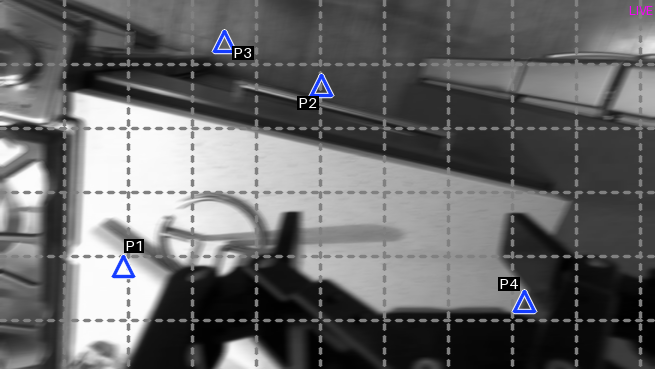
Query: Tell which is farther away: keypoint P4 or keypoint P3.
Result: Keypoint P3.
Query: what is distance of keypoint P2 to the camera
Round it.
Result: 1.32 m.
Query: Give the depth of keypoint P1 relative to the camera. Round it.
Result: 0.47 m.
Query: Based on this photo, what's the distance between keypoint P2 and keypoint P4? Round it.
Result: 0.96 m.
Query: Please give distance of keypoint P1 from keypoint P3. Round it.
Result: 0.97 m.
